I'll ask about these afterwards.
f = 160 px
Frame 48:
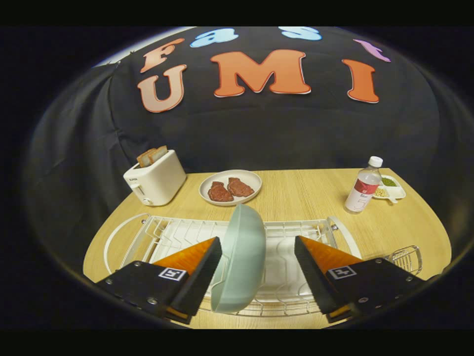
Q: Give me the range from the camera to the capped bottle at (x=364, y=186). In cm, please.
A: 27.2
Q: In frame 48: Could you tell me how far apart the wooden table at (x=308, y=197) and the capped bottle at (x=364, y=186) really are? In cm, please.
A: 17.8
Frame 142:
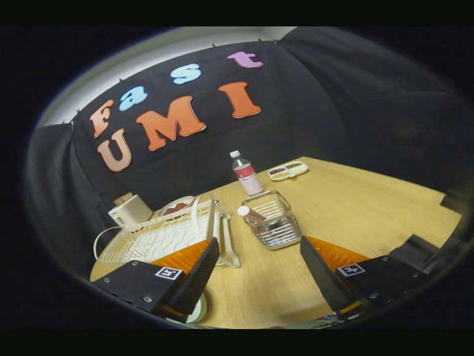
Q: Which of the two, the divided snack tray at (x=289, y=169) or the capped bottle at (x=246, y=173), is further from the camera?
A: divided snack tray
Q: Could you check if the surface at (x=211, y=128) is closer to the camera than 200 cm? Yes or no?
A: yes
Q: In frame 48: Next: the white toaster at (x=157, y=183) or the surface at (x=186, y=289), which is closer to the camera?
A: surface at (x=186, y=289)
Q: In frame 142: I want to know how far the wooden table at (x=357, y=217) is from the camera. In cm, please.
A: 22.1
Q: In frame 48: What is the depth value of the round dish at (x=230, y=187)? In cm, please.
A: 51.4
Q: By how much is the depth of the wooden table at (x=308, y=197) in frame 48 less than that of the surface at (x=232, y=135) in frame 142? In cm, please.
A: 33.1
